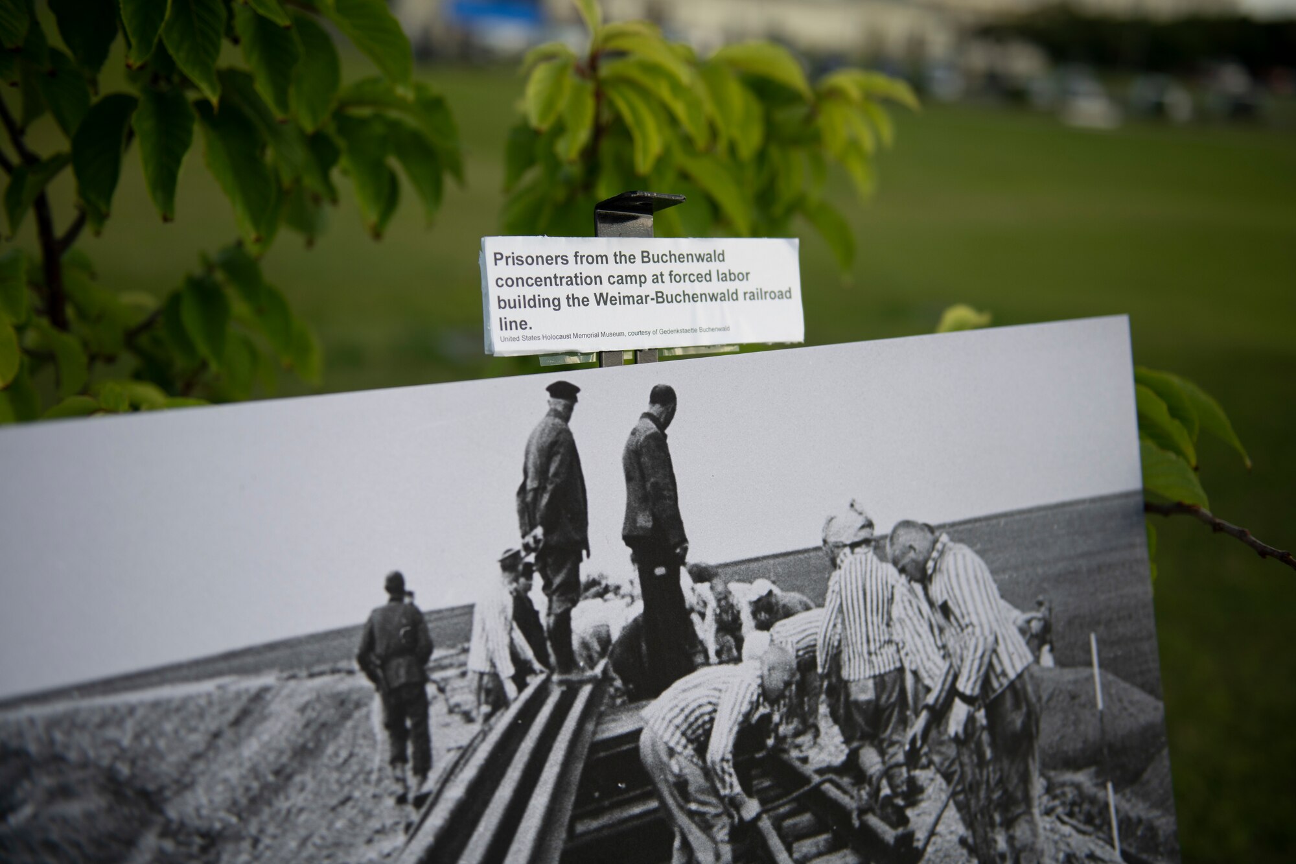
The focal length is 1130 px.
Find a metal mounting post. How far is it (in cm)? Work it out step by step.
Position in the image: (630, 226)
Opposite edges: (619, 365), (632, 192)
Size in pixels = sqrt((632 - 619)**2 + (365 - 192)**2) = 173 px
Real size ~ 9.0 cm
Distance = focal length * real size / size in pixels = 1130 * 9.0 / 173 = 58.8 cm
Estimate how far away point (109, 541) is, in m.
0.439
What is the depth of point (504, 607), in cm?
50.1
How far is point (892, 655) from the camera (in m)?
0.585
